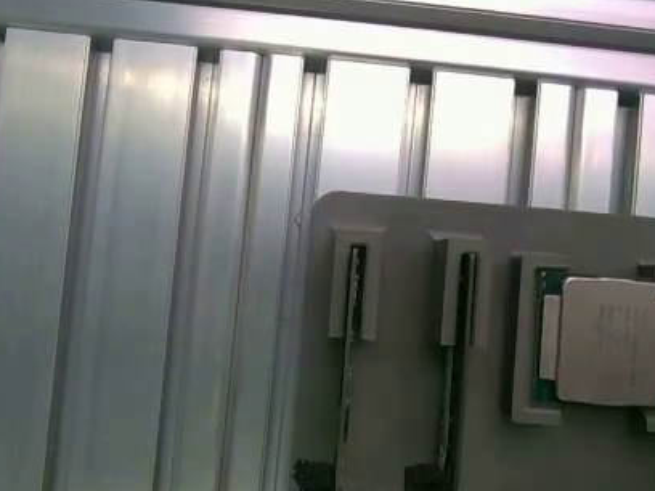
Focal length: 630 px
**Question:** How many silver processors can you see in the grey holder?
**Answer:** You can see one silver processor in the grey holder.

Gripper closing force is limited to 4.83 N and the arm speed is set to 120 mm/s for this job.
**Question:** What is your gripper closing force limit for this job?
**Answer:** 4.83 N

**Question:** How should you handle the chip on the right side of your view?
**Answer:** Grip it gently by its edges and avoid touching the contacts on its underside.

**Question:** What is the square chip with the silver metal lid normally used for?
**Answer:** It is normally used to run a computer's programs and calculations.

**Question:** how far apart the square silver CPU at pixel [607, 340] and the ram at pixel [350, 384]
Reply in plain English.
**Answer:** They're about 89 mm apart.

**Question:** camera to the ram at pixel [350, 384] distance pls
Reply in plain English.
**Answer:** Depth: 223 mm.

